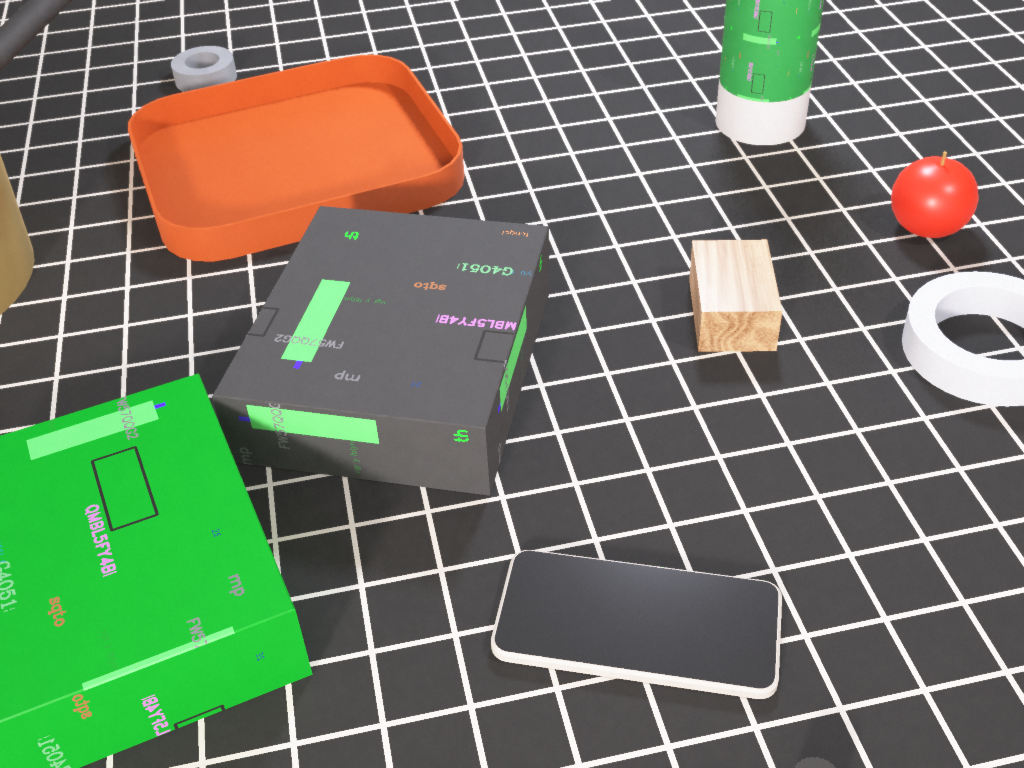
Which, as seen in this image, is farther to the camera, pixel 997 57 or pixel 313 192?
pixel 997 57

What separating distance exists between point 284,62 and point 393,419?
57.4cm

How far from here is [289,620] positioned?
59.0cm

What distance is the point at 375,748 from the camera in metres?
0.593

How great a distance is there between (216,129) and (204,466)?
47.2cm

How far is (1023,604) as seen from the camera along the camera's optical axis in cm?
64.2

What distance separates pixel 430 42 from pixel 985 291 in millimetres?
593

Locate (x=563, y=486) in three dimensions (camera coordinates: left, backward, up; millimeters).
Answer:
(-31, -718, -62)

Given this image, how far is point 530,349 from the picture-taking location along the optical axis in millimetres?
800

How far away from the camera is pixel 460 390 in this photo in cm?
69.8

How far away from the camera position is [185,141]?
1026 mm

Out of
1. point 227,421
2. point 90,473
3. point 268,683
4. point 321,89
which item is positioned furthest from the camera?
point 321,89

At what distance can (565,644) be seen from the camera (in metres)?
0.624

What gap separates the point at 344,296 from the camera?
76.9cm

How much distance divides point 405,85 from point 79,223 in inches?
12.30

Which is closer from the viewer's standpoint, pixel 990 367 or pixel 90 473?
pixel 90 473

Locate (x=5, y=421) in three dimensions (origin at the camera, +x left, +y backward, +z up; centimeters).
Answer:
(33.2, -77.8, -2.5)

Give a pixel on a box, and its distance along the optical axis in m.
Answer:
[390,350], 0.727 m
